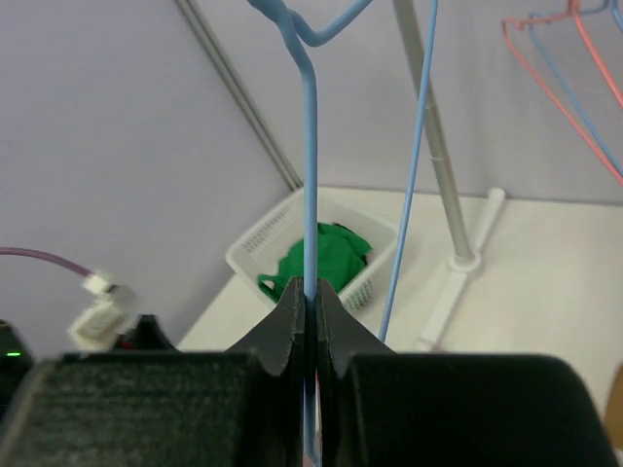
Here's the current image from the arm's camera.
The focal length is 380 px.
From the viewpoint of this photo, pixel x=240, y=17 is 0.765 m away.
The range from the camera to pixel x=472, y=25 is 0.546 m.
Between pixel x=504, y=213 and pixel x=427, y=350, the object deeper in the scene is pixel x=504, y=213.
